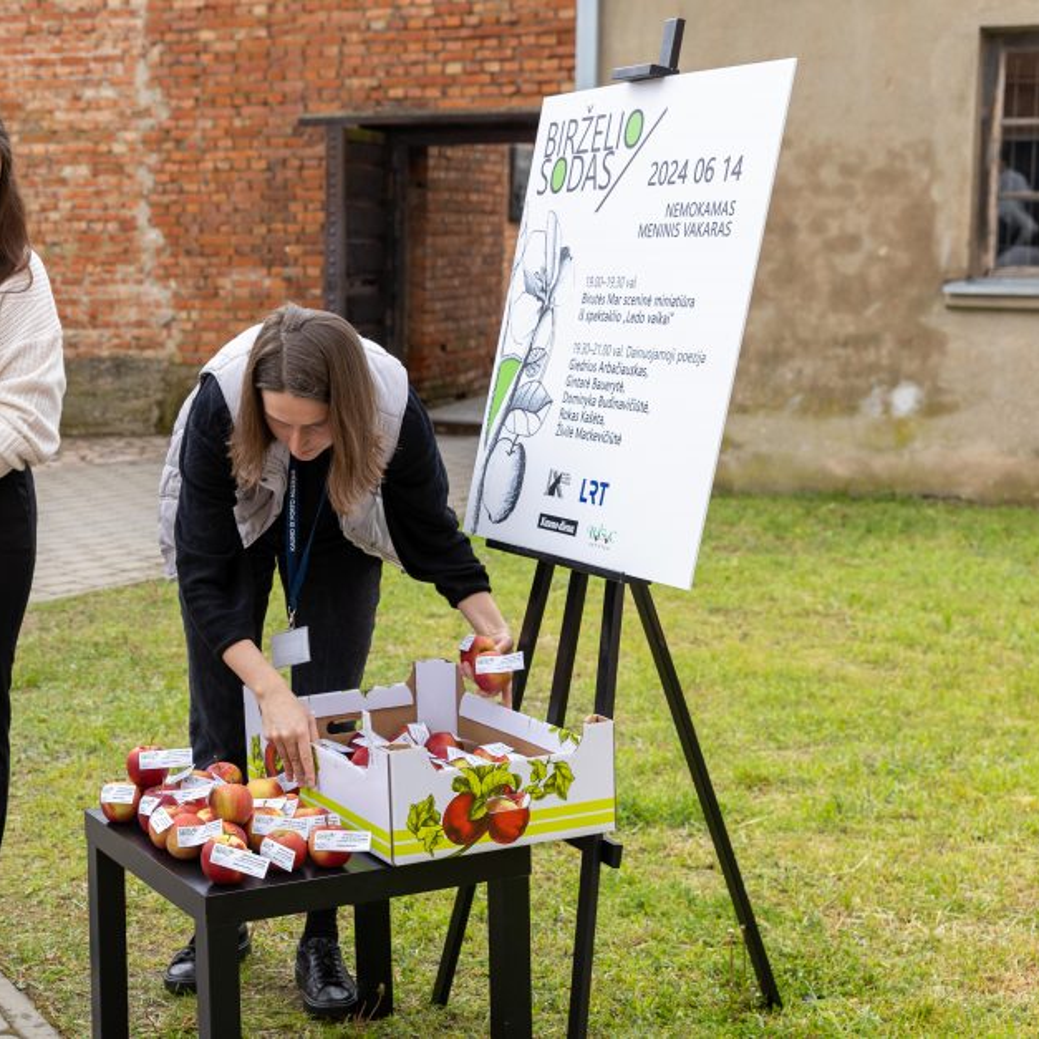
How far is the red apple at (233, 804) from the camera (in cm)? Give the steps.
Opposite edges: (207, 803), (253, 803)
Actual size ~ 8.3 cm
Size in the image = 253 - 207 = 46 px
Focal length ~ 1740 px
Distance = focal length * actual size / size in the image = 1740 * 8.3 / 46 = 314.0 cm
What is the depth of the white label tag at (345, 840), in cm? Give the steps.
Opposite edges: (311, 839), (371, 841)
Actual size ~ 10.6 cm
Size in the image = sqrt((371 - 311)**2 + (841 - 839)**2) = 60 px
Distance = focal length * actual size / size in the image = 1740 * 10.6 / 60 = 307.4 cm
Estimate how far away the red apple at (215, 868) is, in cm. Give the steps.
Opposite edges: (228, 837), (228, 886)
Actual size ~ 8.4 cm
Size in the image = 886 - 837 = 49 px
Distance = focal length * actual size / size in the image = 1740 * 8.4 / 49 = 298.3 cm
